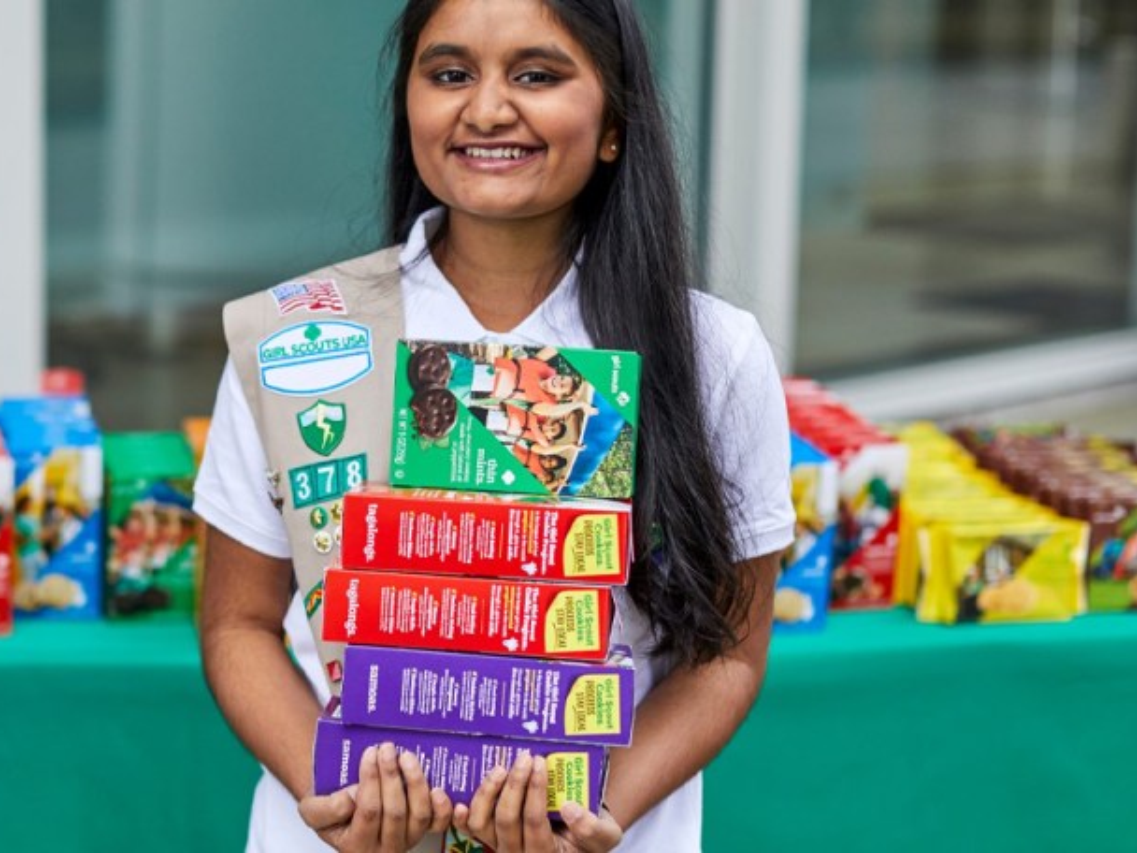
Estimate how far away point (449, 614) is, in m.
1.674
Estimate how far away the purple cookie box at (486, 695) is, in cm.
167.6
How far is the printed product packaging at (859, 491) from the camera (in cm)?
313.3
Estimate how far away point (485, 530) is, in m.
1.676
